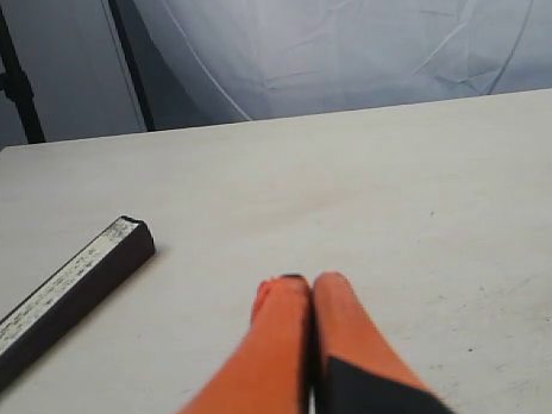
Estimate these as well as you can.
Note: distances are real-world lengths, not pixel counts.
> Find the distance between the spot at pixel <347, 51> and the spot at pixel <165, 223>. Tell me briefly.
roughly 31.1 centimetres
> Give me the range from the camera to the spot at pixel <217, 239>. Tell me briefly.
The depth is 48.4 centimetres.
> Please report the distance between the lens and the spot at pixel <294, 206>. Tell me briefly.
Maybe 51.0 centimetres.
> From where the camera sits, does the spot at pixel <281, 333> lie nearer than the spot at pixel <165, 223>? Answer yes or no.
yes
